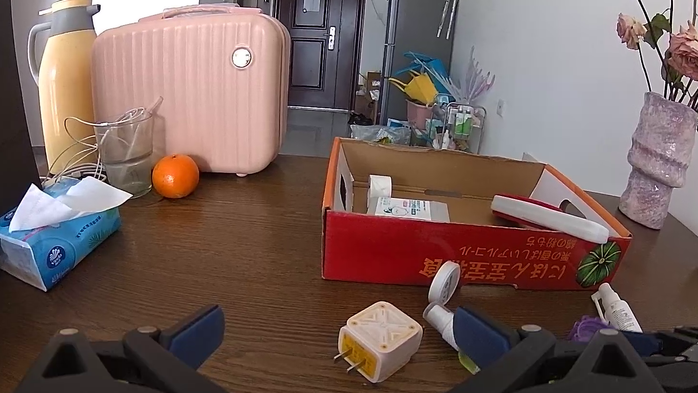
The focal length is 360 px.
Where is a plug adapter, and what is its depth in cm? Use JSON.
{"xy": [380, 341], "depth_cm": 22.0}
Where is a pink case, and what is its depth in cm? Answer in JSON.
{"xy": [188, 91], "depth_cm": 44.5}
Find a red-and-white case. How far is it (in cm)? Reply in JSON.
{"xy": [549, 216], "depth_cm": 31.1}
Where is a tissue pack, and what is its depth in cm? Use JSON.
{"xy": [53, 235], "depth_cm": 26.2}
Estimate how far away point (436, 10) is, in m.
2.566
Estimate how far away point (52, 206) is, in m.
0.245
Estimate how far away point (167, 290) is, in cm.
29.0
